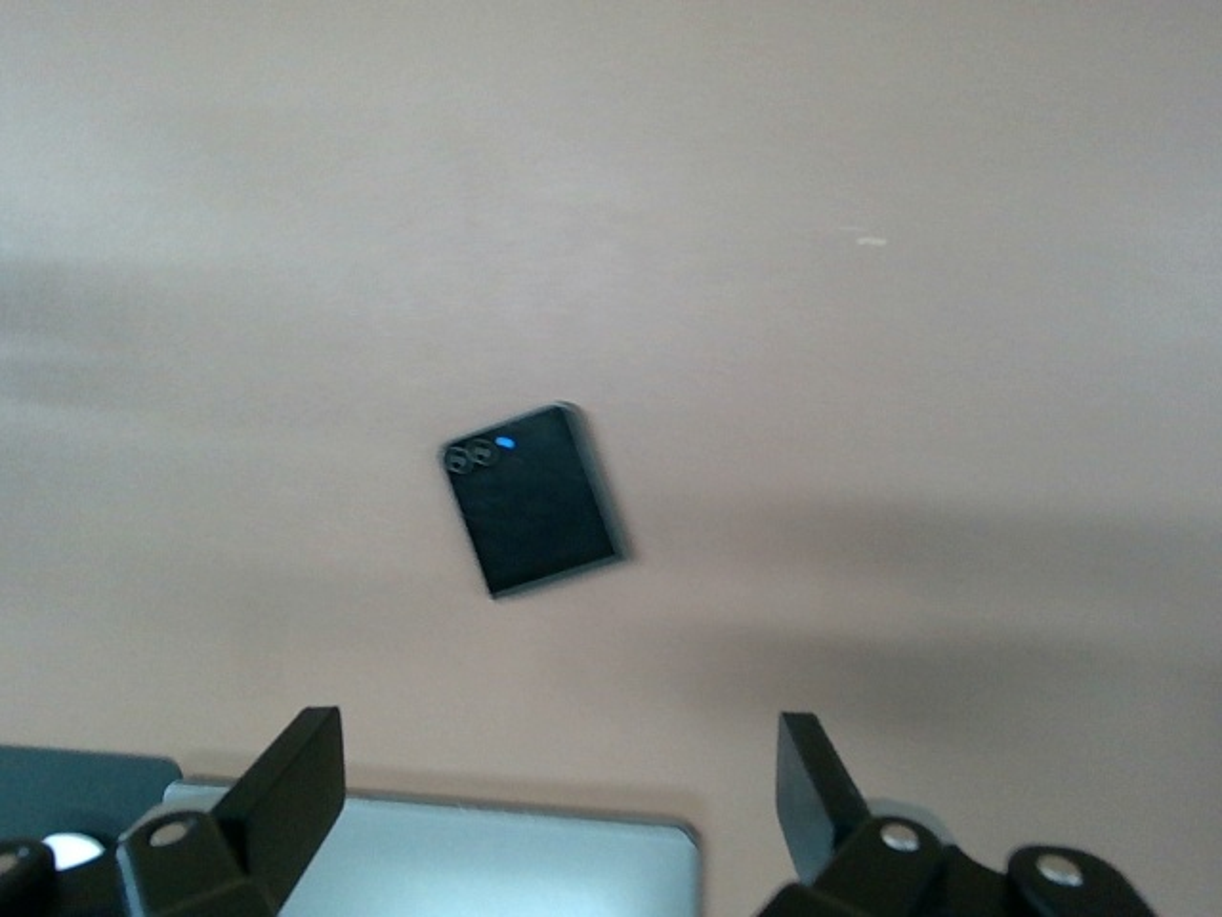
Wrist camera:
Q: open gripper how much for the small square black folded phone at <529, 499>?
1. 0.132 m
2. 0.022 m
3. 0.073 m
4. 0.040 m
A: 3. 0.073 m
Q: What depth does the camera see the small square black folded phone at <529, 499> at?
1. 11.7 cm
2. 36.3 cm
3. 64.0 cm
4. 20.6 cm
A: 2. 36.3 cm
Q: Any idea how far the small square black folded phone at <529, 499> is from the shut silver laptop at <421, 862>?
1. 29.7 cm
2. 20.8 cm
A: 2. 20.8 cm
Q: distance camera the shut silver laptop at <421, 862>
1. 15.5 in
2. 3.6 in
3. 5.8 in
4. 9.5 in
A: 1. 15.5 in
